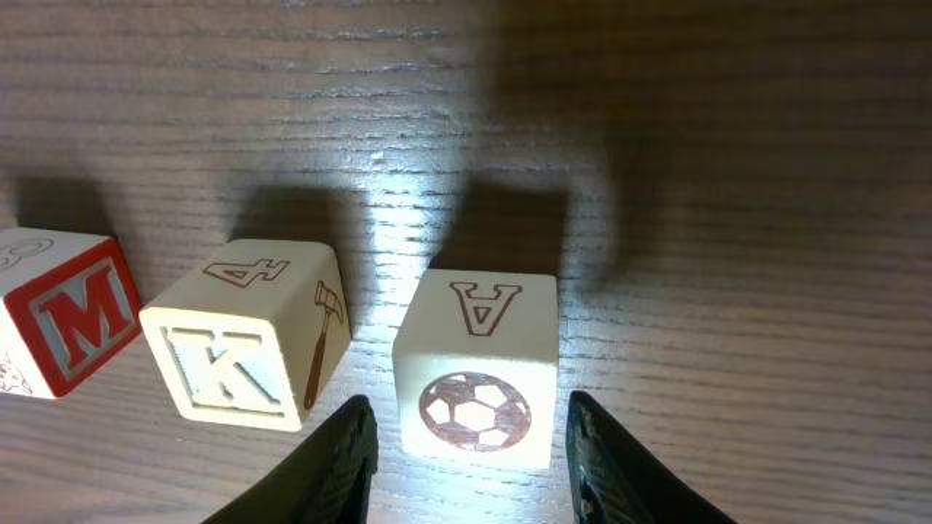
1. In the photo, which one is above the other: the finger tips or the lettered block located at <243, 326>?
In the photo, the lettered block located at <243, 326> is above the finger tips.
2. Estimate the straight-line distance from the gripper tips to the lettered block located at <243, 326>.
47 millimetres in a straight line.
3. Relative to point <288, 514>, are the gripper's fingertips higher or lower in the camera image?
In the camera image, the gripper's fingertips appear higher than point <288, 514>.
